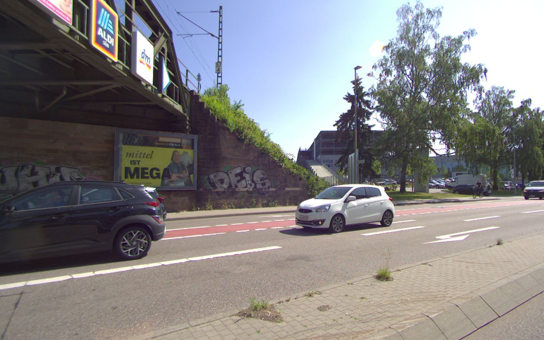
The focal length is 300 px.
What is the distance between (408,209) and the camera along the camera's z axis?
15902mm

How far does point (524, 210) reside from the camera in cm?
1436

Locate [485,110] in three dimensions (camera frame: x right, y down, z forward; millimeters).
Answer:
(35153, -9353, 48634)

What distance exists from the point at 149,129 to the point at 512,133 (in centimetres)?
4776

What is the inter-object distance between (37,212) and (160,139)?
33.8 ft

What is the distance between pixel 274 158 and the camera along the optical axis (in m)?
19.2

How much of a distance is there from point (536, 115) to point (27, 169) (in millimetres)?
59416

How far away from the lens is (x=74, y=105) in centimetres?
1473

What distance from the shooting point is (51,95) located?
14.3 metres

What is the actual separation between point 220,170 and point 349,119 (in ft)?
88.6

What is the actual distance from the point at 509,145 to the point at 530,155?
3248mm

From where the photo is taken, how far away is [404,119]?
32.5 m

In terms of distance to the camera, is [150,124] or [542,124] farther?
[542,124]

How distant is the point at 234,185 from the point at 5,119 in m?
10.5

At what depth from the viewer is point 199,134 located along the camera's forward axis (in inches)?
657

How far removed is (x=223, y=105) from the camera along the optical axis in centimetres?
1772

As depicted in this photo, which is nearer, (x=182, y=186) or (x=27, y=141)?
(x=27, y=141)

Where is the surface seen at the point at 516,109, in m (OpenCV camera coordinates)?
(34.80, -8.30, 41.94)

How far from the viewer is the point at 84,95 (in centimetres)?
1411

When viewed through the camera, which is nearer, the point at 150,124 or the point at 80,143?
the point at 80,143

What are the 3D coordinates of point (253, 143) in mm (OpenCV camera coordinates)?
(-1130, -1601, 18639)

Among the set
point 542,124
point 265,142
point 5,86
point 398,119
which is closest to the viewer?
point 5,86

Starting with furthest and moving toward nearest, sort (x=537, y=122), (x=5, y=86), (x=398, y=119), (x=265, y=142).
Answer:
(x=537, y=122) → (x=398, y=119) → (x=265, y=142) → (x=5, y=86)
